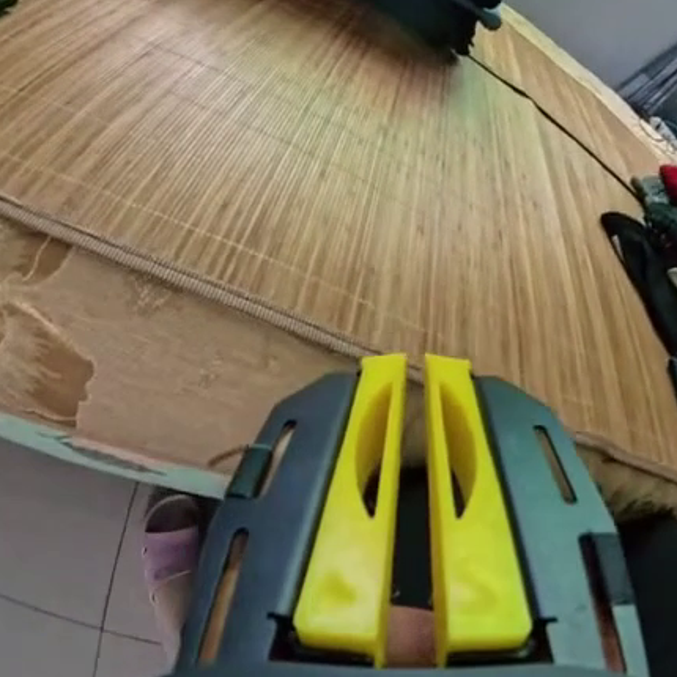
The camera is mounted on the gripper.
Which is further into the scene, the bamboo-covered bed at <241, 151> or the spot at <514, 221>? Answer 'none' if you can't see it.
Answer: the spot at <514, 221>
